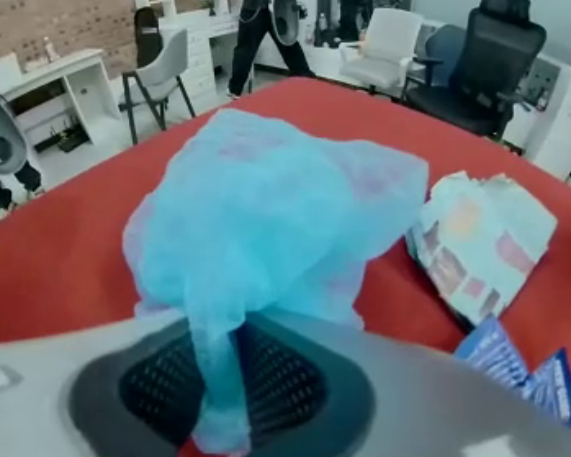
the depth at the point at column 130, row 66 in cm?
184.5 cm
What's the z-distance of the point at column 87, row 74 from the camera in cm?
147.7 cm
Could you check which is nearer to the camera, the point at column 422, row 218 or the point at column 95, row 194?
the point at column 422, row 218
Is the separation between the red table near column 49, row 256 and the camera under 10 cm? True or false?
false
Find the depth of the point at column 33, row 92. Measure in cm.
121.6 cm
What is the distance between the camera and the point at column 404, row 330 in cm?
17.1 cm
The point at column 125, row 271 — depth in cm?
17.7 cm
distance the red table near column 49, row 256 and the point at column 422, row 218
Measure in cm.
33.2 cm
